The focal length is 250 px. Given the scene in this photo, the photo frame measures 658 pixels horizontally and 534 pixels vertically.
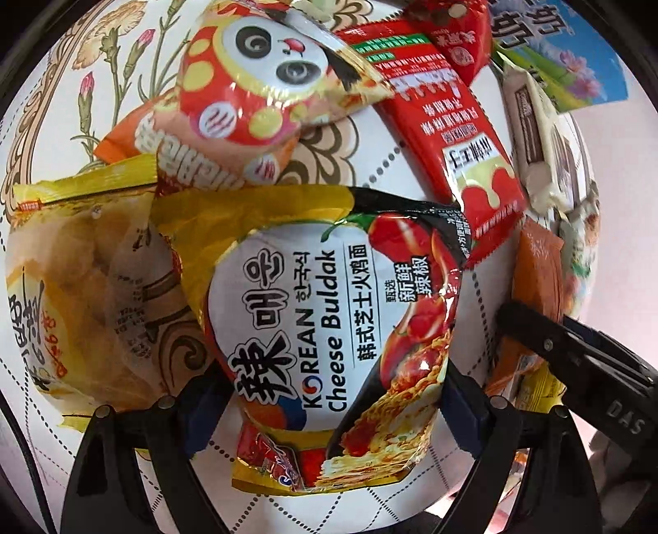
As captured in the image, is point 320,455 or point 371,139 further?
point 371,139

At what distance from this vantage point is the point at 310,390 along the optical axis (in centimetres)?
6.8

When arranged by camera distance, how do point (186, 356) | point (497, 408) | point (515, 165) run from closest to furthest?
point (497, 408)
point (186, 356)
point (515, 165)

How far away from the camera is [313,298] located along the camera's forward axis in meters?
0.067

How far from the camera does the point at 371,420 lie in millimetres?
72

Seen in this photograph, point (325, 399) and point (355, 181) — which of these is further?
point (355, 181)

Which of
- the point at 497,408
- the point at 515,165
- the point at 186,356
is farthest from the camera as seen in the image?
the point at 515,165

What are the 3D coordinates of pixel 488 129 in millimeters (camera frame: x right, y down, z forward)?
(91, -86, 105)

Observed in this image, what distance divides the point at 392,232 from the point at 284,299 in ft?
0.118

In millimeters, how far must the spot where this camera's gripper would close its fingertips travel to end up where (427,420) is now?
66

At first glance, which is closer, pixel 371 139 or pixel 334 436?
pixel 334 436

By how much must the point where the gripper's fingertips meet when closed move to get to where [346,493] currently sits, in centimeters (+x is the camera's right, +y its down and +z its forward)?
(1.2, 12.4, 0.5)

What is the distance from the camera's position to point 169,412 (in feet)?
0.210

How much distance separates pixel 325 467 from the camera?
0.240 ft

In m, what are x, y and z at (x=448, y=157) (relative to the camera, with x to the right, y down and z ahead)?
(0.056, -0.058, 0.101)

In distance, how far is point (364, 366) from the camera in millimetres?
67

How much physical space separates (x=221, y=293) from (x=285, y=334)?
2.2cm

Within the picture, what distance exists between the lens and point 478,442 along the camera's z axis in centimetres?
6.1

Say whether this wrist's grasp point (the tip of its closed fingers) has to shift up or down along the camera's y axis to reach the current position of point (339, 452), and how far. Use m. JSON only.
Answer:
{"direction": "down", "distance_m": 0.026}

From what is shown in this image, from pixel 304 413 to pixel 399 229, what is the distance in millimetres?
63

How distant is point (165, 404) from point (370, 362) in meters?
0.072

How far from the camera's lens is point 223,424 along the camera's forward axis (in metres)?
0.104

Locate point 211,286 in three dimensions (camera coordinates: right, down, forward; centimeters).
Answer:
(-3.5, 0.2, 6.8)

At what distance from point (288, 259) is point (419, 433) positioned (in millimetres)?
80

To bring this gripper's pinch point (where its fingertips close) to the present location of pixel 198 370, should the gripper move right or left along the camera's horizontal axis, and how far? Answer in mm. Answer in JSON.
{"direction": "left", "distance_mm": 57}

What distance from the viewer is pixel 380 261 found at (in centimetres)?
6.9
